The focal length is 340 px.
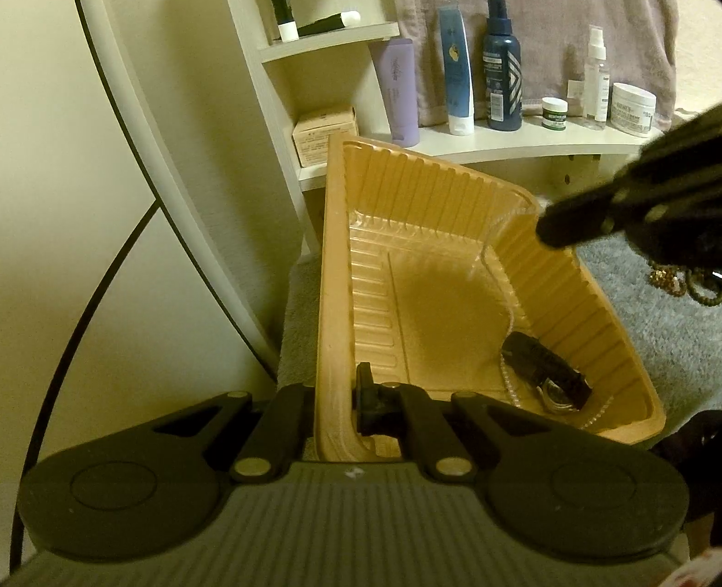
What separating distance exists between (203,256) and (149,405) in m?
0.21

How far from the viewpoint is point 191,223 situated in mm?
380

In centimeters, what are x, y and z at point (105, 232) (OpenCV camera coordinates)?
(-24.1, -5.7, 25.2)

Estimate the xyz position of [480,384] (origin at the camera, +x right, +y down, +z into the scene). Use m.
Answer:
(0.077, 0.059, 0.205)

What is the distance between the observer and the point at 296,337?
29.8cm

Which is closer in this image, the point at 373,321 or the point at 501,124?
the point at 373,321

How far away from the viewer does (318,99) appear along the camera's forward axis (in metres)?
0.33

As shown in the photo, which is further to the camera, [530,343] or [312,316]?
[312,316]

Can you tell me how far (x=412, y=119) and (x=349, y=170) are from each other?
92 mm

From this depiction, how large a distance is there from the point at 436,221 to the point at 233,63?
27.2 cm

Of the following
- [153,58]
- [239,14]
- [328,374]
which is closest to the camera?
[328,374]

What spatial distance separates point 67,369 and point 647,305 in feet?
1.67

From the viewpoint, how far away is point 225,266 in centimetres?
45.9

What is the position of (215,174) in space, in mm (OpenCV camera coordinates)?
(-180, -147, 379)

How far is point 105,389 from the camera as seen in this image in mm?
228

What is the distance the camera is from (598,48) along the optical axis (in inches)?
9.20

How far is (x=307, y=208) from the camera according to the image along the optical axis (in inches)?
12.79

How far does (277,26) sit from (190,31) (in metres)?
0.11

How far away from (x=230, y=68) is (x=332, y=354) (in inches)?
13.32

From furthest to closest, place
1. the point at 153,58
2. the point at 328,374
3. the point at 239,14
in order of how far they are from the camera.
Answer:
1. the point at 153,58
2. the point at 239,14
3. the point at 328,374

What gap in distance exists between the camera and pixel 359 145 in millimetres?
263

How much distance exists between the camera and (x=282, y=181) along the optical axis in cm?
39.8

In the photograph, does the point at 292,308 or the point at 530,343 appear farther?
the point at 292,308
